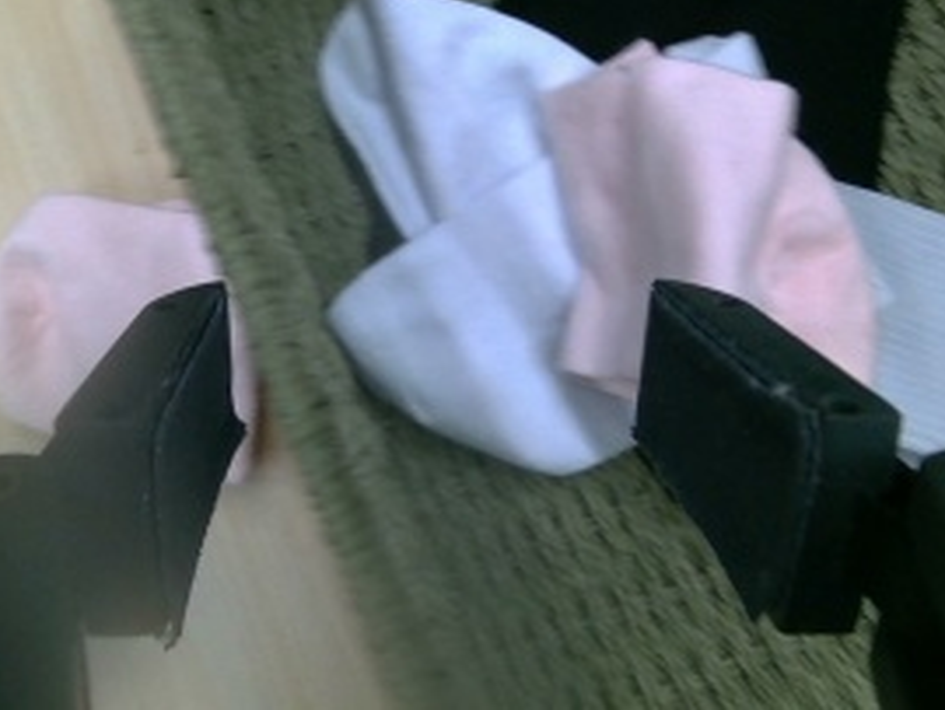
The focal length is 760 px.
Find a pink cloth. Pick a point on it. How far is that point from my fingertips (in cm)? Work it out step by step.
Where the fingertips would meet: at (430, 333), depth ≈ 11.2 cm
Pink cloth: at (701, 197), depth ≈ 17.4 cm
Forward = object depth − fingertip depth = 17.4 − 11.2 = 6.2 cm
Right of the fingertips ≈ 6.7 cm
Down from the fingertips ≈ -2.8 cm
Distance = √(forward² + right² + down²) = √(6.2² + 6.7² + (-2.8)²) = 9.5 cm
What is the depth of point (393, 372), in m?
0.213
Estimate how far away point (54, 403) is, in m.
0.253
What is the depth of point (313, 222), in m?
0.246
